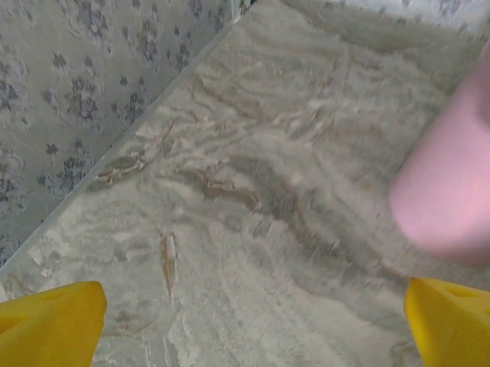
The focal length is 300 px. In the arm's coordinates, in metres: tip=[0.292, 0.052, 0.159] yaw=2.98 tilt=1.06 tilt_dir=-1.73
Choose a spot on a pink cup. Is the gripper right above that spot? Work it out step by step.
Pink cup: at (439, 191)
Where the gripper would land: (251, 350)
Offset right in the image ≈ 0.132 m
Offset up in the image ≈ 0.092 m
Image right, in the arm's axes = (cos(yaw), sin(yaw)) = (cos(2.98), sin(2.98)) = (-0.987, 0.161)
Image up, in the arm's axes = (-sin(yaw), cos(yaw)) = (-0.161, -0.987)
Move = offset right * image right + offset up * image up = 0.132 * (-0.987, 0.161) + 0.092 * (-0.161, -0.987) = (-0.145, -0.070) m
Goal = tip + move = (0.292, 0.052) + (-0.145, -0.070) = (0.147, -0.018) m
Distance to move = sqrt((-0.145)^2 + (-0.070)^2) = 0.161 m
Lined up (within 0.02 m)? 0.161 >= 0.02, so no
